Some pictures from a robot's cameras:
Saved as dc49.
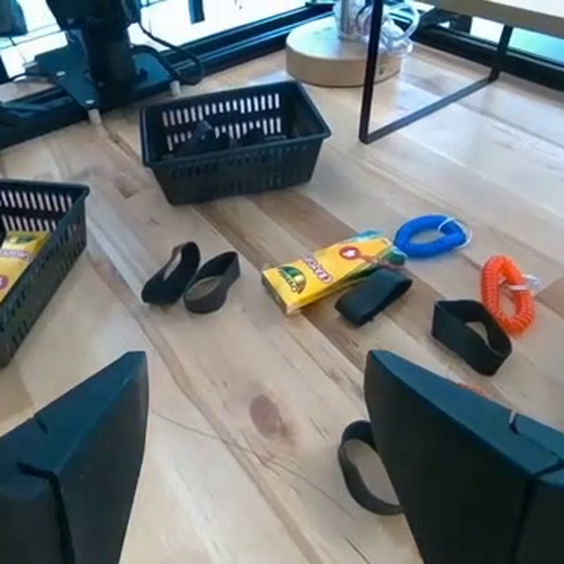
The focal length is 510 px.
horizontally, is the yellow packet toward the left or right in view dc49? left
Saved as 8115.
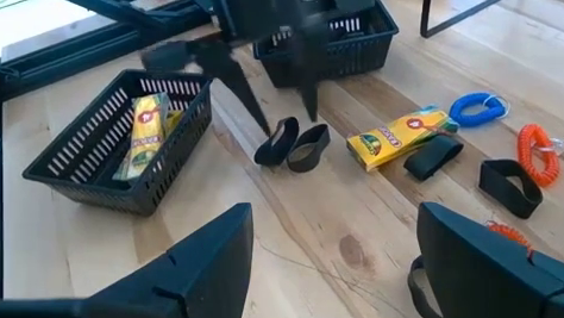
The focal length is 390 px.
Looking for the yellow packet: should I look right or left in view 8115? right
